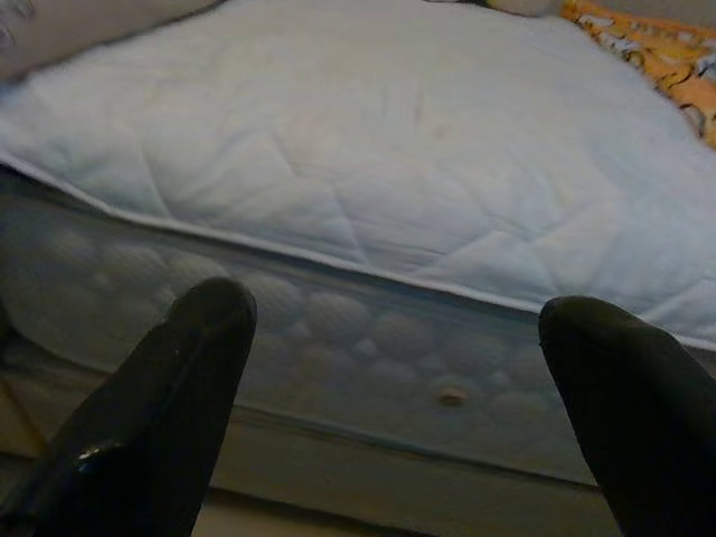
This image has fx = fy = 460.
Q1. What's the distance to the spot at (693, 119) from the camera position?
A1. About 70.6 cm.

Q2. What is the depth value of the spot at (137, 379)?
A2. About 6.4 cm from the camera.

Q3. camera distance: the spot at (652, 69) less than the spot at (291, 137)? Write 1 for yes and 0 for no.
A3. 0

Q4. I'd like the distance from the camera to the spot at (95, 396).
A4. Approximately 6.2 cm.

